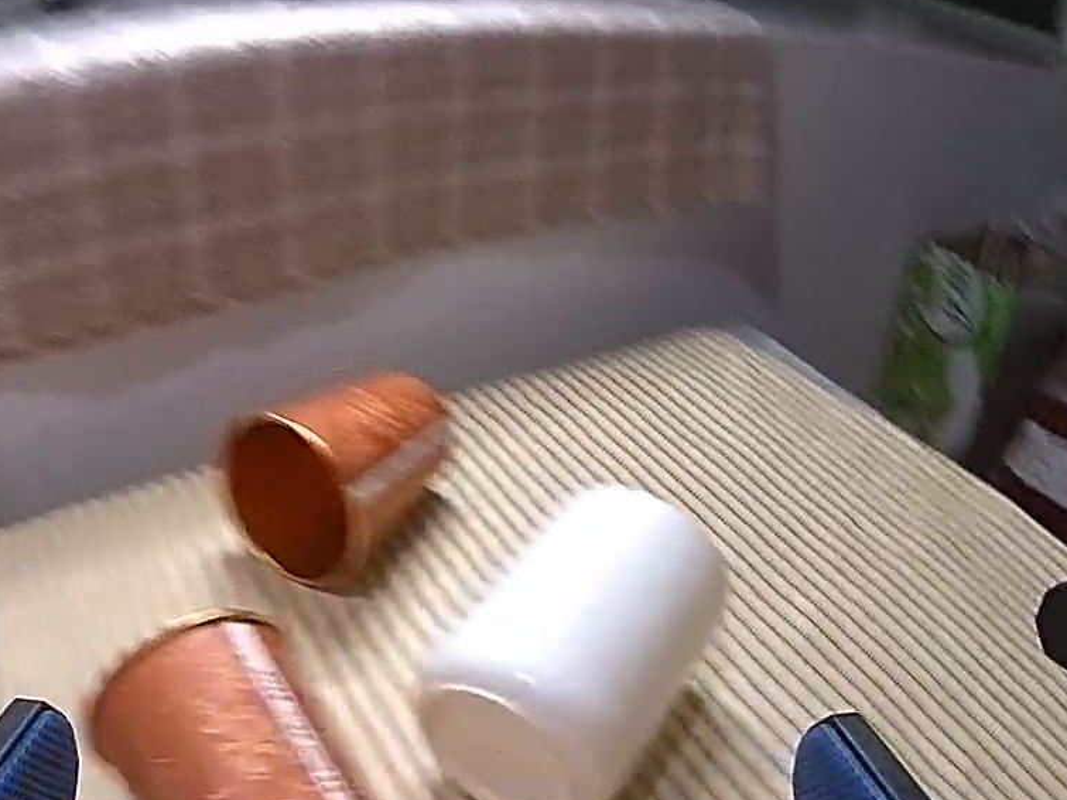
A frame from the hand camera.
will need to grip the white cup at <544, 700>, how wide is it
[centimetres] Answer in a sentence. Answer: The true width of the white cup at <544, 700> is 6.3 centimetres.
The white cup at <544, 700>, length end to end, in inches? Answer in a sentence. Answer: The real-world length of the white cup at <544, 700> comes to approximately 4.4 inches.
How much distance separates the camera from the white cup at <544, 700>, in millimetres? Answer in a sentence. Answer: The white cup at <544, 700> appears at a camera distance of 222 millimetres.
